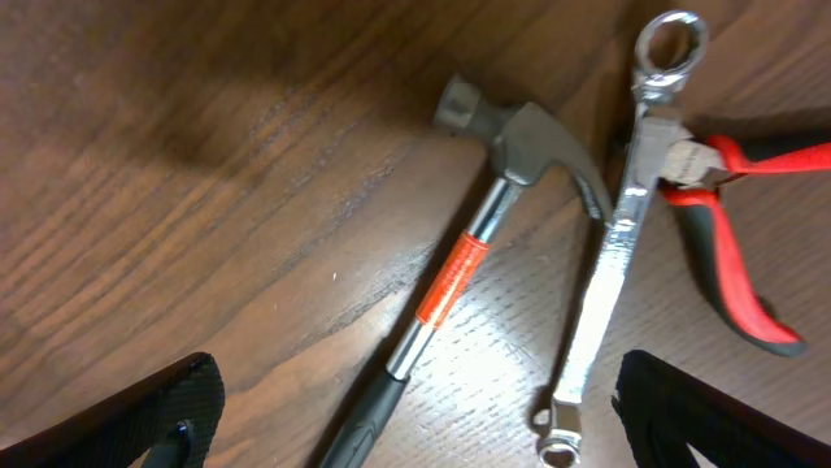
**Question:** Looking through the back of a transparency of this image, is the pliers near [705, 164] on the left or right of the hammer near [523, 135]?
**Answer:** left

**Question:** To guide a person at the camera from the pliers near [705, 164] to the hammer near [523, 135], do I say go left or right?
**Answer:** left

